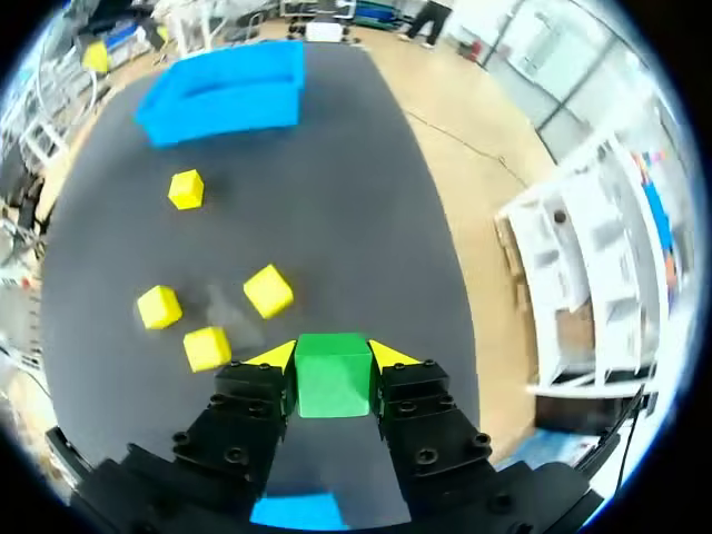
> Estimate the camera's range to the point at (180,330). In inches, please.
7.3
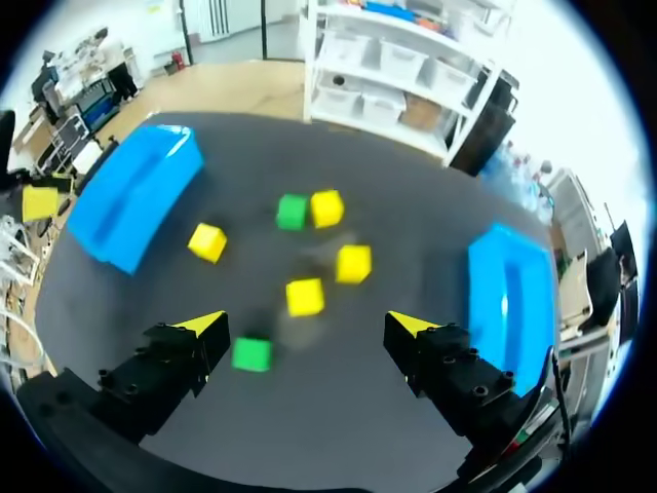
> Estimate the camera's range to the point at (248,63). In inches, please.
86.5
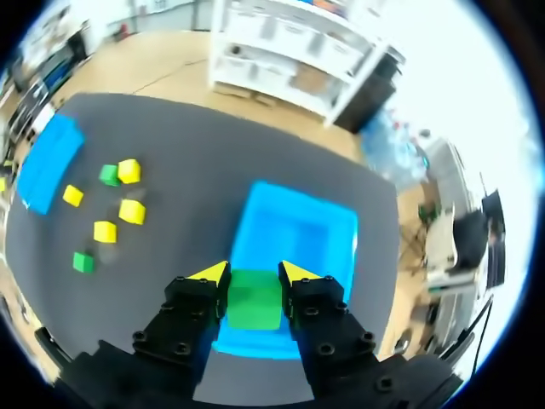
> Estimate the camera's range to the held green cube at pixel (251,311). In inches, please.
3.8
